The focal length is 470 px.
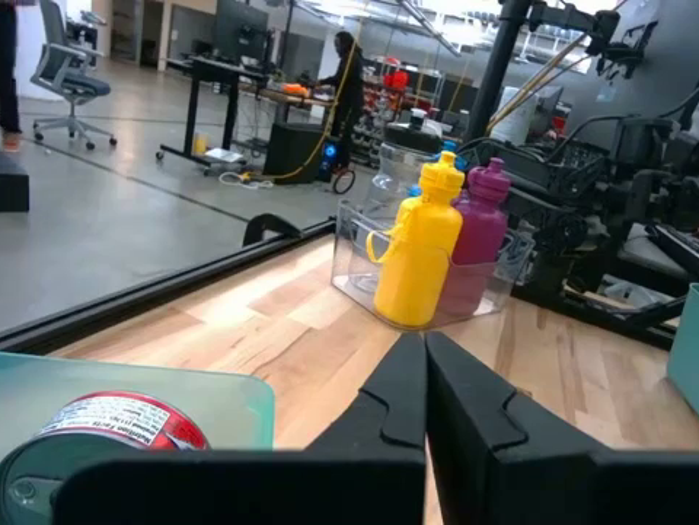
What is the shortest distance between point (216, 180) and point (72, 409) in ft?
13.093

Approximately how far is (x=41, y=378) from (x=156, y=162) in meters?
4.145

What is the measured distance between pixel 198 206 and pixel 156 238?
2.320ft

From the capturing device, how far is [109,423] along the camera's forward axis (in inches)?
7.69

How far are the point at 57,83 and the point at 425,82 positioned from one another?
2992 millimetres

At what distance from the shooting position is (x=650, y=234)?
1.158 m

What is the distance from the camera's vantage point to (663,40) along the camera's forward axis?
90.4 cm

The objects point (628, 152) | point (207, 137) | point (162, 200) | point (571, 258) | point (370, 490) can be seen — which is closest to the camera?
point (370, 490)

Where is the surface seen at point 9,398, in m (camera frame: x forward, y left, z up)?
(0.255, 0.177, -0.071)

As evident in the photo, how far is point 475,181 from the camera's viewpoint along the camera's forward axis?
561mm

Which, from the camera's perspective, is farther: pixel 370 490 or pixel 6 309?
pixel 6 309

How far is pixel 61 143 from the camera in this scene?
3976 millimetres

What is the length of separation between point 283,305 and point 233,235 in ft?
8.392

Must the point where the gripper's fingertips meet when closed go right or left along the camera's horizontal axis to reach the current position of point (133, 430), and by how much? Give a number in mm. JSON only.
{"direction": "left", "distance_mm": 105}

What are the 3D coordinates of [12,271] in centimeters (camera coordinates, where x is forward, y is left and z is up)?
(206.3, 141.2, -4.0)

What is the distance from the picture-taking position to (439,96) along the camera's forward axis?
4.227 m

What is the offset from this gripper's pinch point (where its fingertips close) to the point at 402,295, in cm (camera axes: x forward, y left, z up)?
(41.8, -4.3, -1.7)

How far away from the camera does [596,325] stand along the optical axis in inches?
27.20

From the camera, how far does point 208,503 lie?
0.120 feet

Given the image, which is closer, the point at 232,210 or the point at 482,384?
the point at 482,384

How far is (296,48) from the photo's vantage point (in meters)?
4.654

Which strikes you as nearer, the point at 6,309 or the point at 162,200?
the point at 6,309

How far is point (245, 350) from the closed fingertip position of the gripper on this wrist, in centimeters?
33.9

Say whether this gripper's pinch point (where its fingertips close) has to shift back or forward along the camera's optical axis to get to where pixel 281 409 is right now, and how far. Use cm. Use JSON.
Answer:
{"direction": "forward", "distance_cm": 25.5}

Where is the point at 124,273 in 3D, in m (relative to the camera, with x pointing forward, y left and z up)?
(2.253, 1.039, -0.051)

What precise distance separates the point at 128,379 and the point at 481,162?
68.8cm

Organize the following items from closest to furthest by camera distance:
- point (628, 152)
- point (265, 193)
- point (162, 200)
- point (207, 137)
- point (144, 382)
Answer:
point (144, 382) → point (628, 152) → point (162, 200) → point (265, 193) → point (207, 137)
